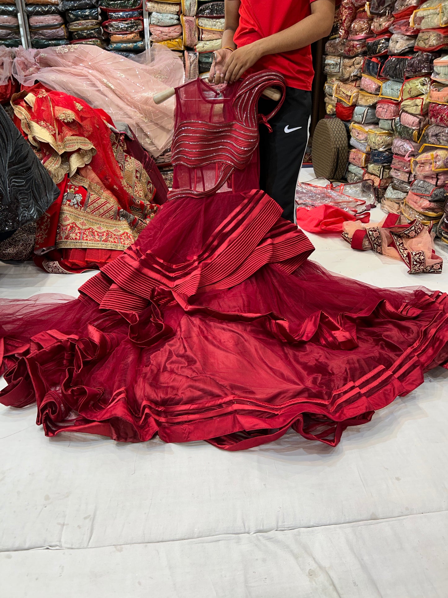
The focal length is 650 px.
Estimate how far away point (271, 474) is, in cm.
161.9
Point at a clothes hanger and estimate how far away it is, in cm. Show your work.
Position in the image: (171, 92)
Edges: (152, 97), (280, 92)
Span in the image = √((280 - 152)² + (97 - 92)²) = 128 px
Physical span ≈ 41.0 cm
Distance = focal length · physical span / span in the image = 650 · 41.0 / 128 = 208.2 cm
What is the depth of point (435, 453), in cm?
167.1
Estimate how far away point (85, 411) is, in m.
1.69
